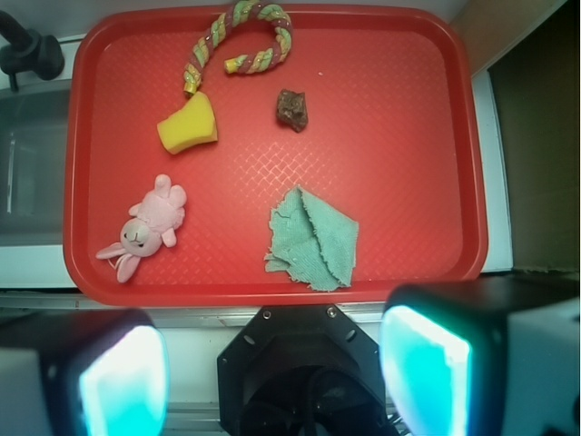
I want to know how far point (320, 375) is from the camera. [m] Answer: About 0.198 m from the camera.
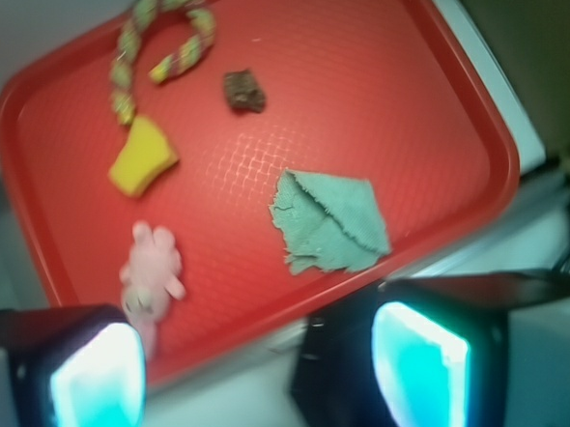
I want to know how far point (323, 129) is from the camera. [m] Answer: About 0.278 m from the camera.
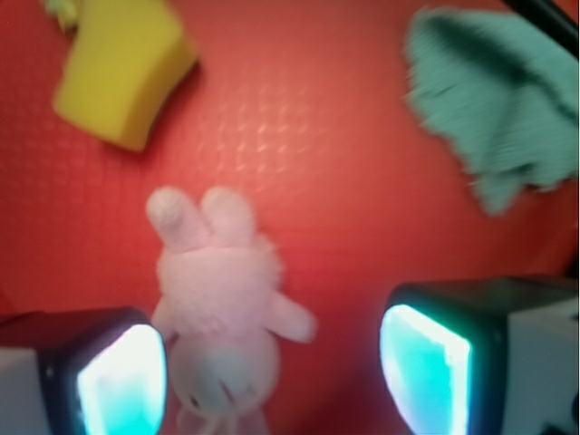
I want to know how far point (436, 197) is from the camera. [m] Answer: About 0.120 m from the camera.
